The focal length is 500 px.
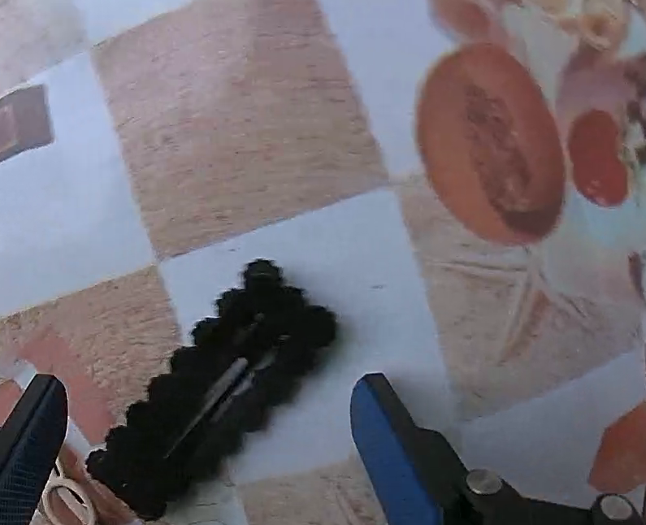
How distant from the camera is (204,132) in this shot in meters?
0.124

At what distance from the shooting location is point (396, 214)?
126 millimetres

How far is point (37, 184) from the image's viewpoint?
0.408 feet

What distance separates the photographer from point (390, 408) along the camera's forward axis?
102 mm

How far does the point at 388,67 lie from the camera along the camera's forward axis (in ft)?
0.405

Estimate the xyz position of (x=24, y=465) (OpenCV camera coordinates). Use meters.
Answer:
(-0.053, 0.038, 0.074)

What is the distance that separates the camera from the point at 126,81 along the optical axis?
0.403 feet

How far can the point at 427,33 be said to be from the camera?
12.3 centimetres

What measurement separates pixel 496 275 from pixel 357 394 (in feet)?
0.156

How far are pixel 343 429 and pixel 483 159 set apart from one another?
79 millimetres

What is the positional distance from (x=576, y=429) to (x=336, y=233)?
0.093m

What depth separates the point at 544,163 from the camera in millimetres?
125

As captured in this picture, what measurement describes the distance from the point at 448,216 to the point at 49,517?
5.91 inches

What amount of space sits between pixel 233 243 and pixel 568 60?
0.357ft

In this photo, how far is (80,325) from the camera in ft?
0.416

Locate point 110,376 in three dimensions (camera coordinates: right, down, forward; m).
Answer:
(-0.058, 0.033, 0.128)

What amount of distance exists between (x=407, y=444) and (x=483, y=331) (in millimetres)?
48

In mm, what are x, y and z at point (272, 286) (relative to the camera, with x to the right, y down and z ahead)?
(-12, 6, 116)
